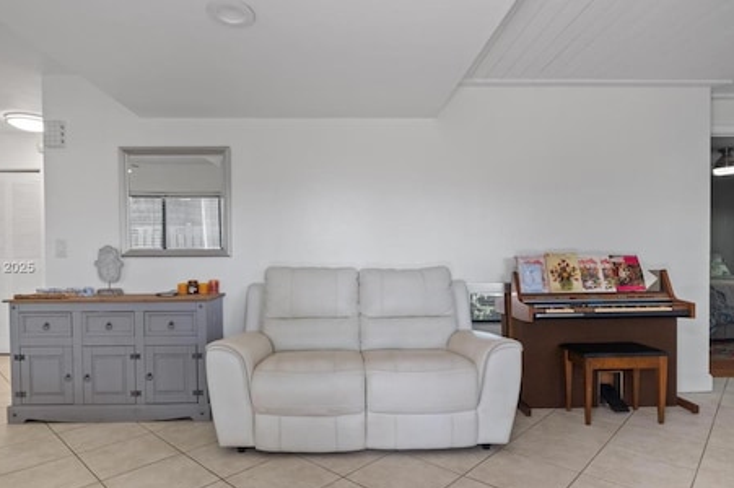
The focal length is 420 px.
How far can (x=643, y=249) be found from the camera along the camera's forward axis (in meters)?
3.41

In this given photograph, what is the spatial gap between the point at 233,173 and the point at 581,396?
3030mm

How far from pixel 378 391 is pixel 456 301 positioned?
3.26ft

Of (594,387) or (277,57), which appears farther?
(594,387)

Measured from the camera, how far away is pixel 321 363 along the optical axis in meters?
2.28

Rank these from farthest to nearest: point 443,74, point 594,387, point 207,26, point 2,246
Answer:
point 2,246, point 594,387, point 443,74, point 207,26

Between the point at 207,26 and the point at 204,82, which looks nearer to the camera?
the point at 207,26

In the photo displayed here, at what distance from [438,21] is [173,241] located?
2394 mm

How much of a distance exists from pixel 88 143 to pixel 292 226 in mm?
1676

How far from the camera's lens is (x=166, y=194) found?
3200 millimetres

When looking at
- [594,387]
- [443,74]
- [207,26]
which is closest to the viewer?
[207,26]

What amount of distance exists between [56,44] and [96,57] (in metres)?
0.19

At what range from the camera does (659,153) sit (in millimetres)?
3455

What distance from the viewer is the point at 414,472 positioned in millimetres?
2044

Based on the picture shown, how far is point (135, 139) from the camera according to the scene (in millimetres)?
3202

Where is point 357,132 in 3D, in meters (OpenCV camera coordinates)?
(-0.09, -0.86, 3.32)

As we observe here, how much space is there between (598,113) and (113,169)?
379 cm

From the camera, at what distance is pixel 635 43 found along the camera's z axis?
2.76 m

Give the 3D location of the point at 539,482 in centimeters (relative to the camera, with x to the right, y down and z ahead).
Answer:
(81, 113, 196)

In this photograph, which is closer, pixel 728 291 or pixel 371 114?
pixel 371 114

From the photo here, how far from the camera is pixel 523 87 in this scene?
3.39 m

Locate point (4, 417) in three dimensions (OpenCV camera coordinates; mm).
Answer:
(-2500, 1194, 2686)

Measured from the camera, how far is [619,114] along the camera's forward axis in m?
3.45
